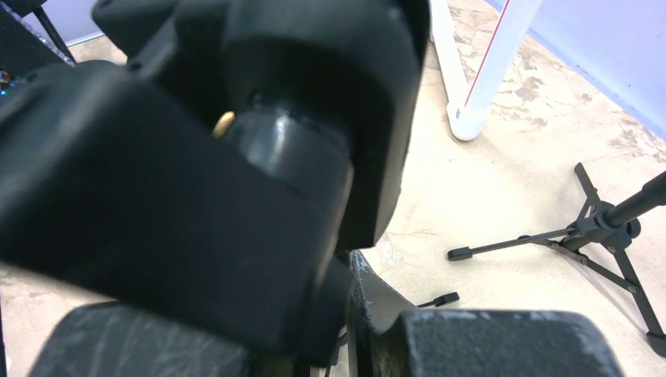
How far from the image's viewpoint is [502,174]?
37.7cm

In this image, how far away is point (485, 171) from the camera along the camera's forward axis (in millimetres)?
379

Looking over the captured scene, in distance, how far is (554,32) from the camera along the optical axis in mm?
483

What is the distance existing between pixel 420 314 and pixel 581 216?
1.208 ft

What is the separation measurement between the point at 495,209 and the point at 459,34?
0.913 feet

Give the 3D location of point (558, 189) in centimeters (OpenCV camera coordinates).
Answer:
(23.8, -0.4, 36.7)

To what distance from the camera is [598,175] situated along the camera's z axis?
37.5 cm

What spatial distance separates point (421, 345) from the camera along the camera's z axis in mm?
31

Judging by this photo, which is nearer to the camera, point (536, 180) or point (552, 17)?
point (536, 180)

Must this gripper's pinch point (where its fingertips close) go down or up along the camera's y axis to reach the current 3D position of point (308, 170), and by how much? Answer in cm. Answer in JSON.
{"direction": "up", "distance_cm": 3.0}

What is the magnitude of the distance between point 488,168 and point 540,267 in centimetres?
11.7

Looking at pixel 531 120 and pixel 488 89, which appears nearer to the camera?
pixel 488 89

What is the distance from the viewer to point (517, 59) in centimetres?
46.4

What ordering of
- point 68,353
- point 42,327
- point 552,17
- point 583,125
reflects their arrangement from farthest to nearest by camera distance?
point 552,17, point 583,125, point 42,327, point 68,353

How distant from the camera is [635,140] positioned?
0.40 m

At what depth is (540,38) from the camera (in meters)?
0.49

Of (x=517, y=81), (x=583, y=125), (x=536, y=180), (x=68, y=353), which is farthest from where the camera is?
(x=517, y=81)

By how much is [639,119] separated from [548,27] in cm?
17.8

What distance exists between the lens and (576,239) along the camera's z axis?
30.0 centimetres

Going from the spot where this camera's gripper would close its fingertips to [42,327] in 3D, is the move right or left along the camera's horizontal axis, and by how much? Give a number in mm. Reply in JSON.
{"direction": "left", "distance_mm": 268}

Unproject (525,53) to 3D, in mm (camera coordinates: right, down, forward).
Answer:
(259, -193, 469)

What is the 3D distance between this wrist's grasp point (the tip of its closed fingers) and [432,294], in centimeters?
20.2

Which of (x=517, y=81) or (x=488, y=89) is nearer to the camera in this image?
(x=488, y=89)

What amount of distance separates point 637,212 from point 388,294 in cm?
25.6

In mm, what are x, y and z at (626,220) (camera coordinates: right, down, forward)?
(216, 20, 254)

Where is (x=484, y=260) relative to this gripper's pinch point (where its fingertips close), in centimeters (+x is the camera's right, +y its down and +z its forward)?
(14.4, 3.9, 18.3)

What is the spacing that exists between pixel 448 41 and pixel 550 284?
1.030ft
